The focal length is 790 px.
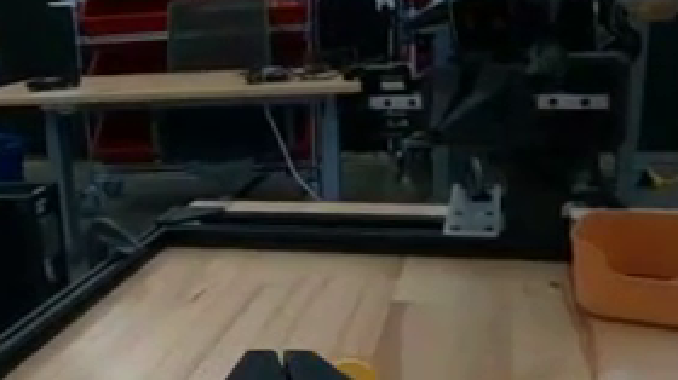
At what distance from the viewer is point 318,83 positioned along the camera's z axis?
9.540 feet

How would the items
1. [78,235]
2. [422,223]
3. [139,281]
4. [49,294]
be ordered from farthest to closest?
[78,235]
[49,294]
[422,223]
[139,281]

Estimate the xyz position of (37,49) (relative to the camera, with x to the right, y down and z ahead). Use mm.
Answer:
(-1637, -769, 4121)

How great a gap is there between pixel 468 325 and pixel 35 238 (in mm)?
2135

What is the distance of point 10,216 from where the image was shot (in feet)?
7.924

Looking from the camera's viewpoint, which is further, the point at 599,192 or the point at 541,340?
the point at 599,192

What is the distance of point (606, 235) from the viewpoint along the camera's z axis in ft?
2.188

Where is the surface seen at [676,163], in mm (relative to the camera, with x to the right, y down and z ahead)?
(1566, -113, 4026)

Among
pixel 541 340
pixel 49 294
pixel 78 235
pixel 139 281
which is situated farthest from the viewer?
pixel 78 235

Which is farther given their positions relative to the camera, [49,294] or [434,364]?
[49,294]

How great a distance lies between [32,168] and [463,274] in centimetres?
337.8

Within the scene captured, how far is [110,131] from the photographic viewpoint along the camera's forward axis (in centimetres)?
383.7

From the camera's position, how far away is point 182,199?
12.599ft

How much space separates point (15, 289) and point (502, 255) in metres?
2.117

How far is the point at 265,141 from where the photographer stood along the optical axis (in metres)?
3.474

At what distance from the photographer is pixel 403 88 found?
2.058ft

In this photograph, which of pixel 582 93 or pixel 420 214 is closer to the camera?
pixel 582 93

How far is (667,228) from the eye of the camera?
0.654 m

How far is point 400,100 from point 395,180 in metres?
3.195

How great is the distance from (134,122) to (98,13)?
590 millimetres

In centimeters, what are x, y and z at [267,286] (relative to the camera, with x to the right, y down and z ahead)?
(-6.5, 8.6, 69.3)

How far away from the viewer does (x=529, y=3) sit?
22.76 inches

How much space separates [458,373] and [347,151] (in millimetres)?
3462
